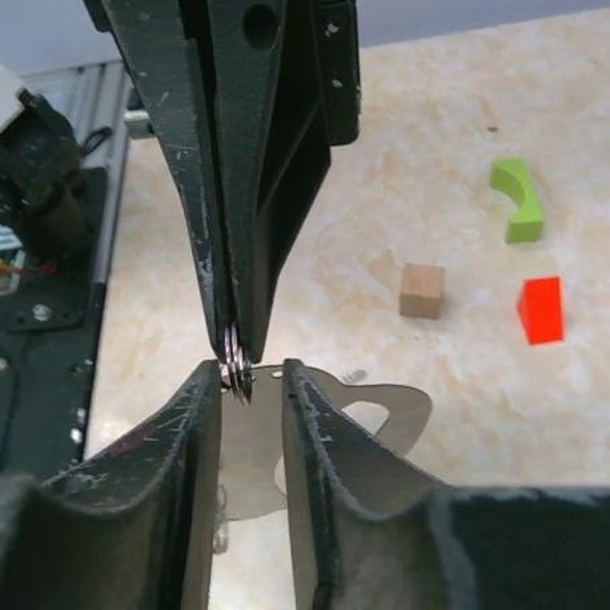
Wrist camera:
How far do the fingertips need to slide left or right to match up with the red block?

0.200m right

Give the along-axis distance from the fingertip plane to the red block.

0.183m

